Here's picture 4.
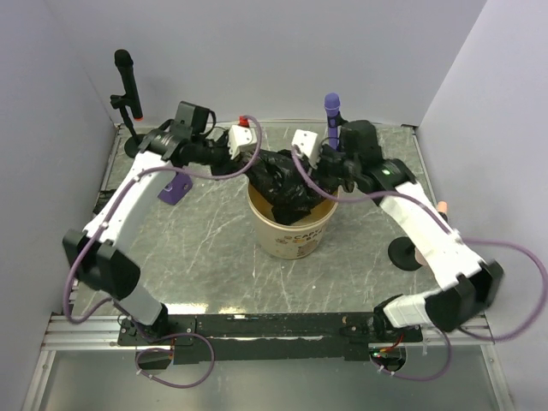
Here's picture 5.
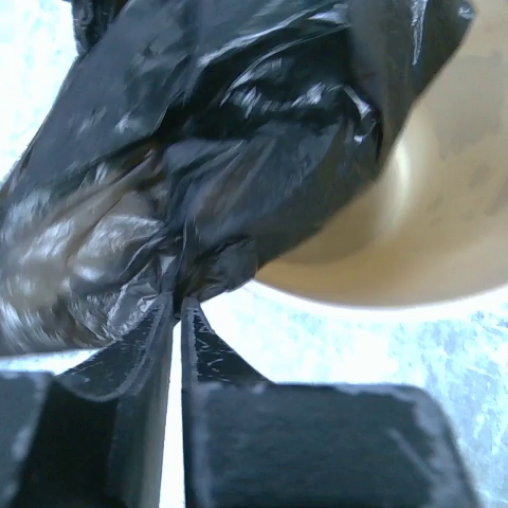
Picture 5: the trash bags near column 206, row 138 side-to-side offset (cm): 0.9 right
